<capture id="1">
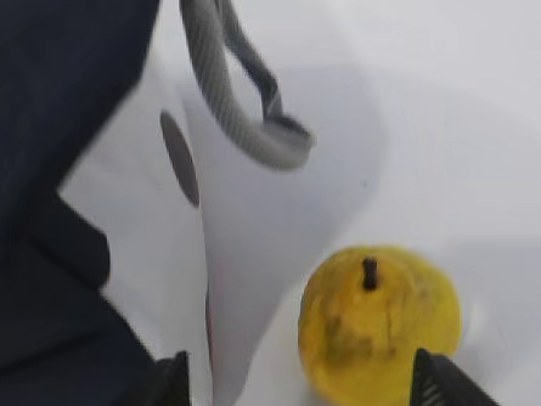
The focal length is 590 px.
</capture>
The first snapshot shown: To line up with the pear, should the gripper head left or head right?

Right.

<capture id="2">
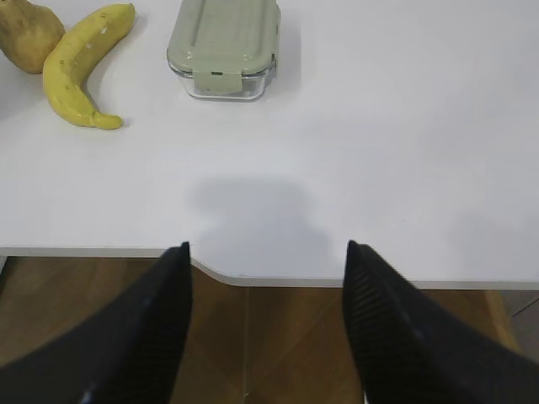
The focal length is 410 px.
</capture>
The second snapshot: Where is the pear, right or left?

Left.

